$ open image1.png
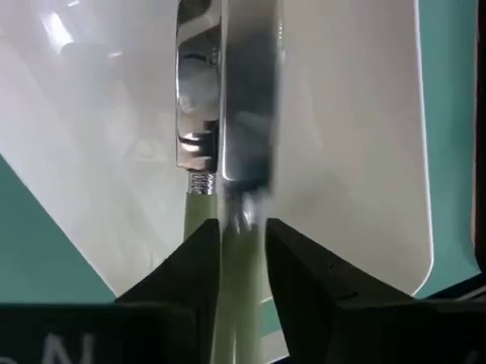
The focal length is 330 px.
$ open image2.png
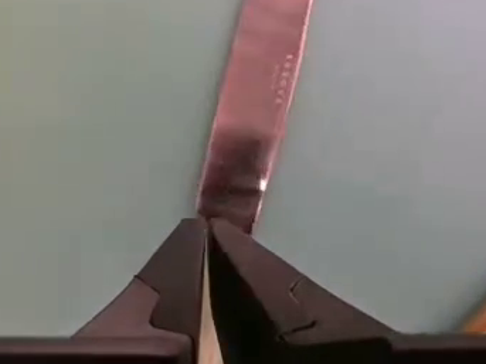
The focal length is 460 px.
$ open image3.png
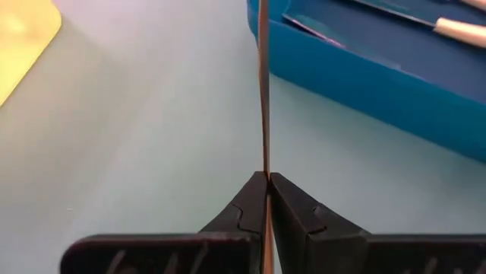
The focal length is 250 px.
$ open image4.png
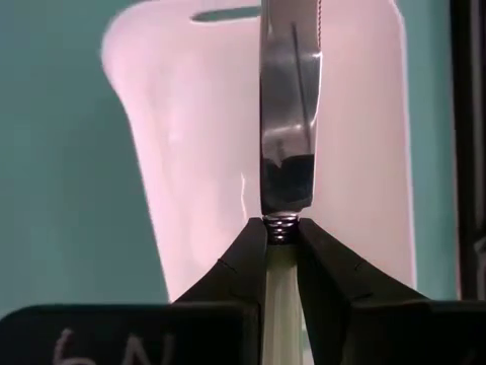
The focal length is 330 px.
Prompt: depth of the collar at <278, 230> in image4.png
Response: 0.100 m

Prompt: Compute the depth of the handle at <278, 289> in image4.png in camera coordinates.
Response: 0.101 m

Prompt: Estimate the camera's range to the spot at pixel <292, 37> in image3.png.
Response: 0.132 m

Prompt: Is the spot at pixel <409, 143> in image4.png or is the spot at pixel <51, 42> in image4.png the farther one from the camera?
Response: The spot at pixel <409, 143> in image4.png

